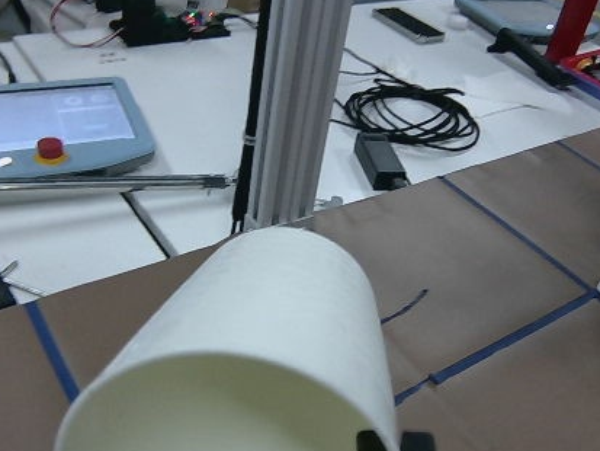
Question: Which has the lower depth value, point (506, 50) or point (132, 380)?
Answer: point (132, 380)

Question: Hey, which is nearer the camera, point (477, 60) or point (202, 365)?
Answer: point (202, 365)

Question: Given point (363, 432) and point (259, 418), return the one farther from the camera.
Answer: point (259, 418)

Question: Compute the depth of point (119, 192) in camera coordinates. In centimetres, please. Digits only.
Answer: 83.7

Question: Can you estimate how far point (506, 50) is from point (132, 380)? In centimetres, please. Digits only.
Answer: 137.4

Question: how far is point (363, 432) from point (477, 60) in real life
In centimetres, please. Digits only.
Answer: 130.1

